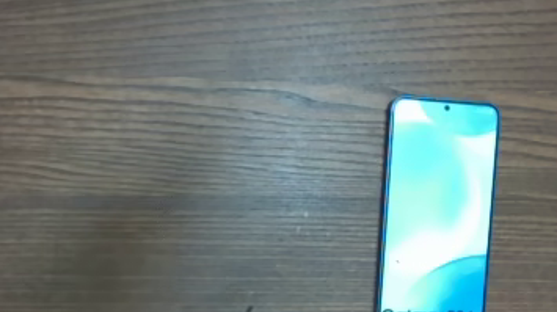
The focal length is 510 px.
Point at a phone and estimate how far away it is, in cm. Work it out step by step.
Position in the image: (440, 217)
Edge pixels: (384, 214), (490, 222)
Size in the image = √((490 − 384)² + (222 − 214)²) = 106 px
Physical size ≈ 7.4 cm
Depth = focal length × physical size / size in the image = 510 × 7.4 / 106 = 35.6 cm
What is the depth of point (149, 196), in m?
0.32
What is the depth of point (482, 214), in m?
0.34
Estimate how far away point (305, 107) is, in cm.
32.9
